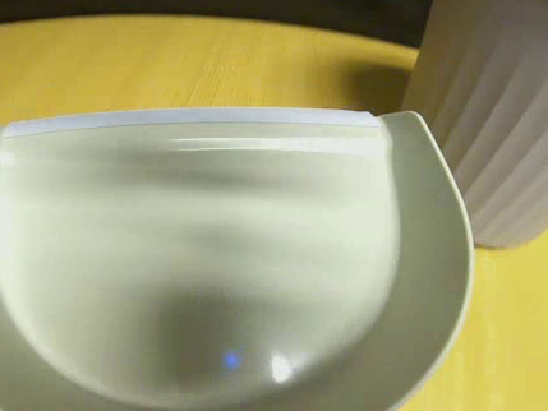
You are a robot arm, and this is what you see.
Q1. Can you tell me which is farther away, the dustpan at [199, 266] or pixel [144, 391]?
A1. the dustpan at [199, 266]

Q2. Can you tell me which is farther away, pixel [110, 328] or pixel [408, 134]?
A2. pixel [408, 134]

Q3. Can you tell me which is farther away, pixel [49, 335] or pixel [40, 170]?
A3. pixel [40, 170]

Q4. what is distance of pixel [271, 267] to the camera
A4. about 16 centimetres

Q5. What is the true 3D distance from the dustpan at [199, 266] to pixel [40, 170]?
A5. about 8 centimetres

